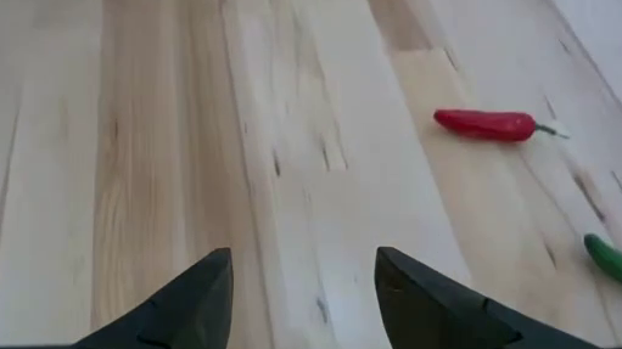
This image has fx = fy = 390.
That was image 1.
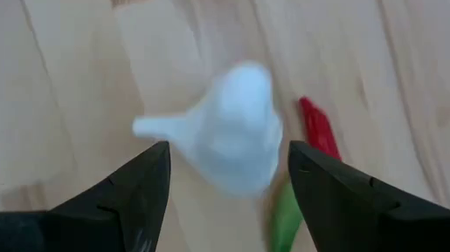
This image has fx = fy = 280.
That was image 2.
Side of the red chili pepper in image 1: right.
